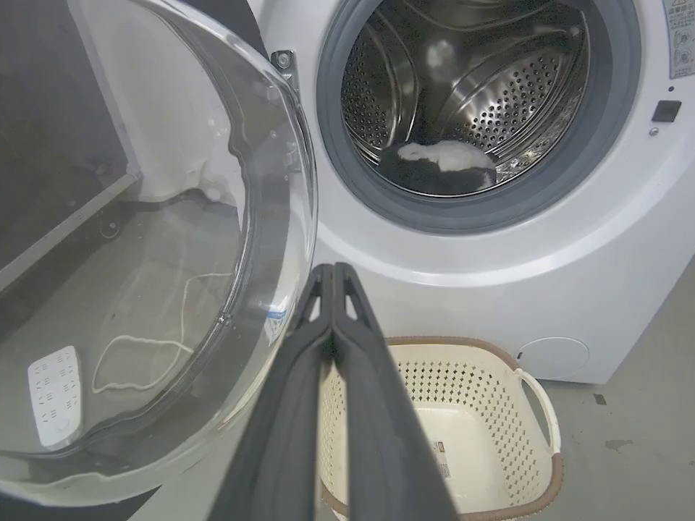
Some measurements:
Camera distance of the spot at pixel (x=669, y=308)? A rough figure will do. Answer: About 76 cm.
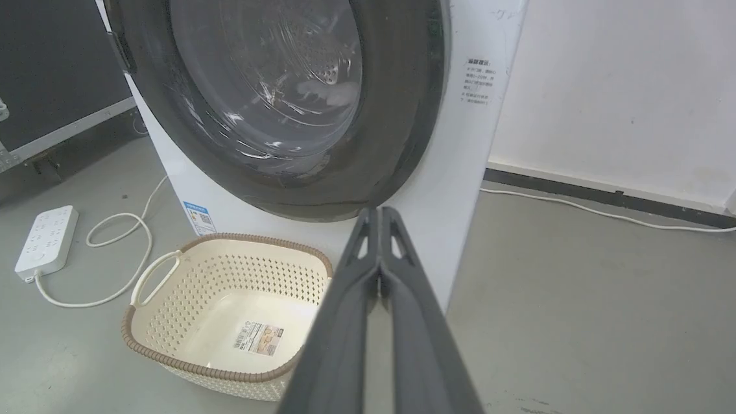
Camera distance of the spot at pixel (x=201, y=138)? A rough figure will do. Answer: About 51 cm.
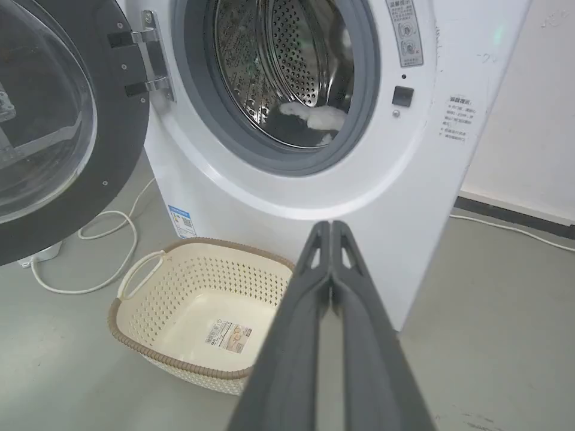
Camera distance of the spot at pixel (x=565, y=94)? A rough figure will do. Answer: About 60 cm.
